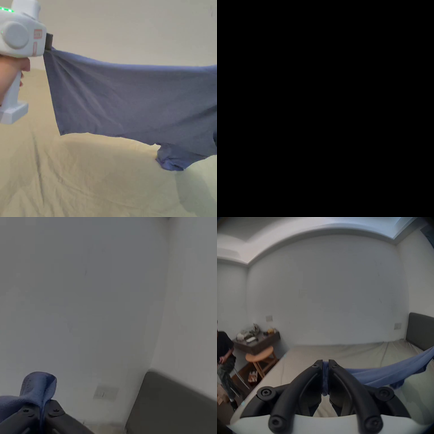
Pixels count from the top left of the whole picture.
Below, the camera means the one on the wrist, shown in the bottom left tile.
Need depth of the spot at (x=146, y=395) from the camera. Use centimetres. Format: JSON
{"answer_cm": 114.2}
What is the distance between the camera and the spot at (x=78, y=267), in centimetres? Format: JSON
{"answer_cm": 110.4}
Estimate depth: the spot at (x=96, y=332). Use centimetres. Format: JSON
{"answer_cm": 114.7}
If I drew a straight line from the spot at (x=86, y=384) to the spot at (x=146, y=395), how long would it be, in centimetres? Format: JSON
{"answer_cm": 43.5}
